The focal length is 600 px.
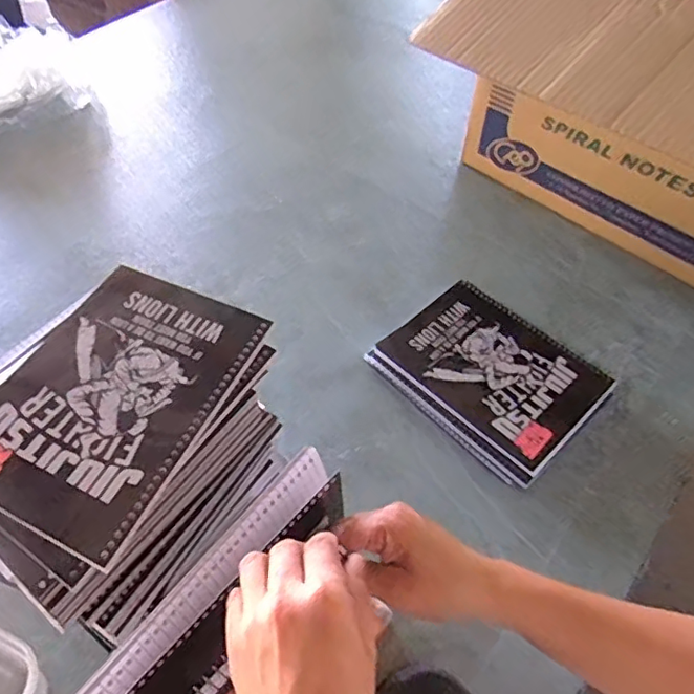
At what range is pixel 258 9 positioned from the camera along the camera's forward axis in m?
1.357

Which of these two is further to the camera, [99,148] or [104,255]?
[99,148]

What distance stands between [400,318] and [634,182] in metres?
0.315

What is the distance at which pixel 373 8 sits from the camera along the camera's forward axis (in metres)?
1.201

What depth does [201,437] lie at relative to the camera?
1.294 ft

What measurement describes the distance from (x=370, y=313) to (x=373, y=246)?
0.385 ft

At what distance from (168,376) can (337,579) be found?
0.619 feet

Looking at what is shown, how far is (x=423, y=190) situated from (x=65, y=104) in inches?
25.17

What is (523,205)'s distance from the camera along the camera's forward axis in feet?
2.700

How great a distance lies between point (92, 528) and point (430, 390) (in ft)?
1.173

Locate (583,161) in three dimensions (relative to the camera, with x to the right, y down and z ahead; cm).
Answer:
(28.7, -22.7, 73.4)

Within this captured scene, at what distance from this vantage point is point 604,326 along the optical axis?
2.305 feet

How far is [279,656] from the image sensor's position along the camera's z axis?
0.927ft

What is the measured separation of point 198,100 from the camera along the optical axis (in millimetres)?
1035

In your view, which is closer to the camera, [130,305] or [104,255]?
[130,305]

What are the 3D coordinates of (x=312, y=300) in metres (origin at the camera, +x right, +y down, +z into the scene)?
(-0.041, -0.056, 0.696)

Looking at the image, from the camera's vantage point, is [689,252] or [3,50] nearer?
[689,252]

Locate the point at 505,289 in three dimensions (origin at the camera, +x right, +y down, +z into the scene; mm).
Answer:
(186, -68, 710)

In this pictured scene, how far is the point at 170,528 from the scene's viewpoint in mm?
447

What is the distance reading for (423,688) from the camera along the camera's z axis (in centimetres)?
45.7

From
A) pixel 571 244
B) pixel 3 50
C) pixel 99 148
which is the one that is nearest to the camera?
pixel 571 244

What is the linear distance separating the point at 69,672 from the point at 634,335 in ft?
2.127

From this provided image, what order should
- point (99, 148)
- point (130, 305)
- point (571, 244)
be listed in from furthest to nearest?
1. point (99, 148)
2. point (571, 244)
3. point (130, 305)
